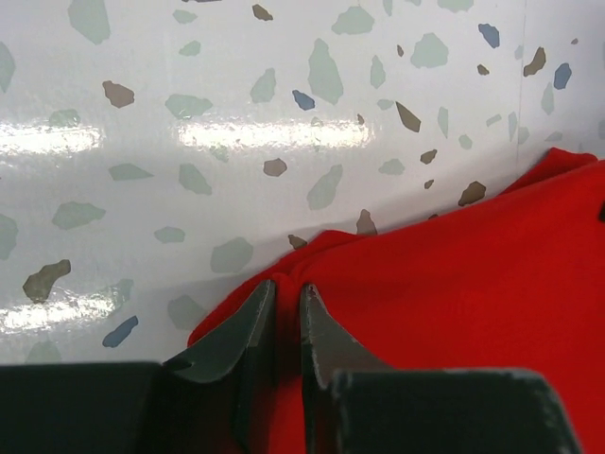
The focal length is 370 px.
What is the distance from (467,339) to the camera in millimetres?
185

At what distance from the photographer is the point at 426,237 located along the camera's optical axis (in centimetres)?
16.7

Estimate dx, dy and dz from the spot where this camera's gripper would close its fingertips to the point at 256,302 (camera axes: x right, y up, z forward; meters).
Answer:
(-0.008, 0.001, -0.030)

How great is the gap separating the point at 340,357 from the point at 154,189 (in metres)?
0.105

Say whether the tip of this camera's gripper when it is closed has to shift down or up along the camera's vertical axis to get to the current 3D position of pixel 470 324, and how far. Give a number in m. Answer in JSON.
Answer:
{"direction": "down", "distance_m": 0.023}

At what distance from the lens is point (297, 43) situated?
0.156 m

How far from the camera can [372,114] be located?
17.2cm

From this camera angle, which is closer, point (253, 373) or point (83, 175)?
point (253, 373)

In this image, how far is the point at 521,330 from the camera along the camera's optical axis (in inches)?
7.71

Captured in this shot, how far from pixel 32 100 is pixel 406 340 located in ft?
0.587

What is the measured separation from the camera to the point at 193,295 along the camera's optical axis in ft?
0.513

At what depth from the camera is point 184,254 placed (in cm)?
15.3

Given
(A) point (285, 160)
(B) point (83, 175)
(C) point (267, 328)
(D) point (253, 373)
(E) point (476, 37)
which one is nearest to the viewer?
(D) point (253, 373)

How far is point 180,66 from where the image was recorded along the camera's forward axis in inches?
5.59

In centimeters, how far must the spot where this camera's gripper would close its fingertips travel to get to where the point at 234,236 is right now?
3.3

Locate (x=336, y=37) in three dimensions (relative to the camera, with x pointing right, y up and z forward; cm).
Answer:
(1.2, 8.5, 16.1)

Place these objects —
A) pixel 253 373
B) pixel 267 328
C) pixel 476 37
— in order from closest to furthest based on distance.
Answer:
1. pixel 253 373
2. pixel 267 328
3. pixel 476 37

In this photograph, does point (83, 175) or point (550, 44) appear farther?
point (550, 44)

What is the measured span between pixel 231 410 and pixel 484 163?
7.35 inches

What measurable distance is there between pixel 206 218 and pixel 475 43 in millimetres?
159

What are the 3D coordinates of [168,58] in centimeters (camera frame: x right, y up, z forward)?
(-5.4, 6.6, 14.0)

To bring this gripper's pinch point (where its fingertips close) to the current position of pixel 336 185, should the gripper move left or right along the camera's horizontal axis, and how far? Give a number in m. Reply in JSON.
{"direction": "right", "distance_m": 0.021}

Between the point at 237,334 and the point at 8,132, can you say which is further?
the point at 8,132

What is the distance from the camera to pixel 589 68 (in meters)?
0.213

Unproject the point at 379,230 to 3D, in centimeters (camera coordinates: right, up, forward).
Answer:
(3.5, 0.0, 18.2)

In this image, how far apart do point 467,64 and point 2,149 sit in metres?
0.204

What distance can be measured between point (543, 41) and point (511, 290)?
0.137 metres
